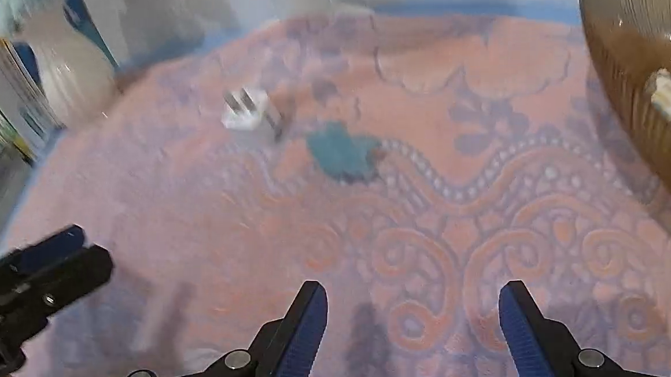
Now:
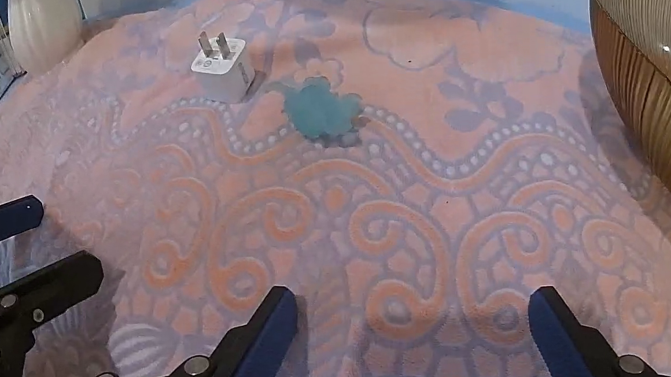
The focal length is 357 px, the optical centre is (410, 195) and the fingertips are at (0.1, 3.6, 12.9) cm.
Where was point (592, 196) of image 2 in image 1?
[594, 206]
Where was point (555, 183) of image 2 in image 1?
[557, 197]
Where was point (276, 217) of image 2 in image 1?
[310, 251]
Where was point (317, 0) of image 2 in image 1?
[331, 35]
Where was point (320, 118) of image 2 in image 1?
[340, 160]
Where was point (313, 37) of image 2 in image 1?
[330, 75]
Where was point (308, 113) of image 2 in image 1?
[329, 155]
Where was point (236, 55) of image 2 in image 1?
[260, 109]
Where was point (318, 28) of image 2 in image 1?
[333, 66]
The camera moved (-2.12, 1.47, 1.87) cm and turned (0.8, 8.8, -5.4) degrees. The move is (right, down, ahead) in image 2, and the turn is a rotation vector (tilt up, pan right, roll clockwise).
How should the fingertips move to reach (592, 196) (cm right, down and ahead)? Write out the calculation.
Same point in image 1: (594, 206)
Lens distortion: large, but it has little effect on this depth
Without the rotation = (594, 206) rotated by (-0.8, -8.8, 5.4) degrees = (527, 224)
Parallax in x = 527 − 592 = -65 px
Pixels from centre = 527 − 410 = 117 px
Depth = (focal length × move right − pixels from centre × move ahead) ÷ parallax = (357 × (-2.12) − 117 × 1.87) ÷ (-65) = (-756.84 − 218.79) ÷ (-65) = -975.63 ÷ (-65) = 15.0 cm
Right of the camera ≈ 8.4 cm
Down from the camera ≈ 0.1 cm
From the fingertips = (right, down, depth) − fingertips = (8.4, 0.1, 15.0) − (0.1, 3.6, 12.9) = (8.3, -3.5, 2.1) cm
Between the fingers? no
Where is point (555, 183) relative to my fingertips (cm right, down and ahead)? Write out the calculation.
Same point in image 1: (557, 197)
Lens distortion: small
Without the rotation = (557, 197) rotated by (-0.8, -8.8, 5.4) degrees = (495, 212)
Parallax in x = 495 − 555 = -60 px
Pixels from centre = 495 − 410 = 85 px
Depth = (focal length × move right − pixels from centre × move ahead) ÷ parallax = (357 × (-2.12) − 85 × 1.87) ÷ (-60) = (-756.84 − 158.95) ÷ (-60) = -915.79 ÷ (-60) = 15.3 cm
Right of the camera ≈ 6.6 cm
Down from the camera ≈ -0.5 cm
From the fingertips = (right, down, depth) − fingertips = (6.6, -0.5, 15.3) − (0.1, 3.6, 12.9) = (6.5, -4.1, 2.4) cm
Between the fingers? no
